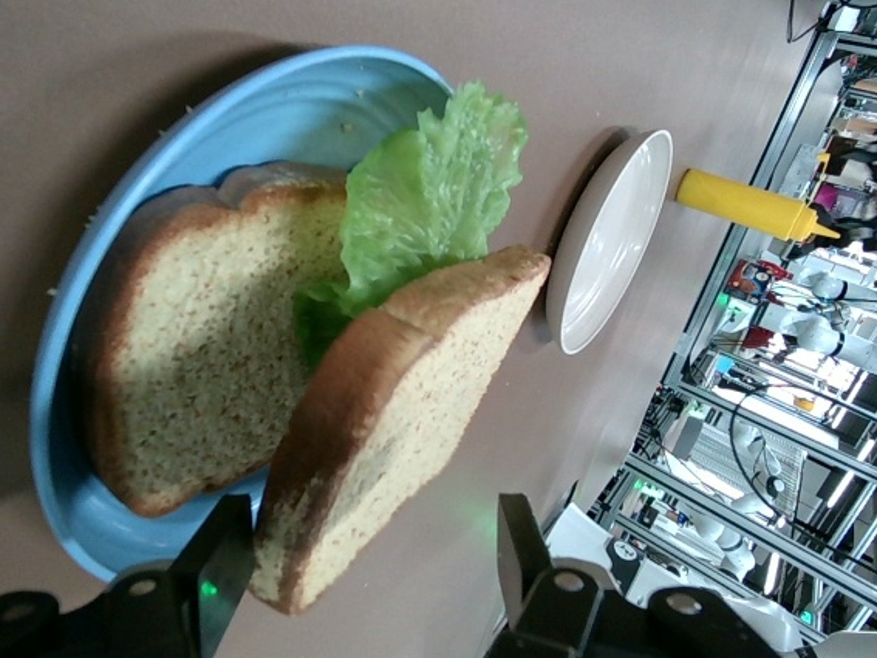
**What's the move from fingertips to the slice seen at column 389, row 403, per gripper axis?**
right: 4 mm, up: 35 mm, back: 8 mm

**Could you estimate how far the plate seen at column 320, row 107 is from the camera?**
approx. 195 mm

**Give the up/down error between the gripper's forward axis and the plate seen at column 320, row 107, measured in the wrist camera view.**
up: 119 mm

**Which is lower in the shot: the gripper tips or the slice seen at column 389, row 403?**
the gripper tips

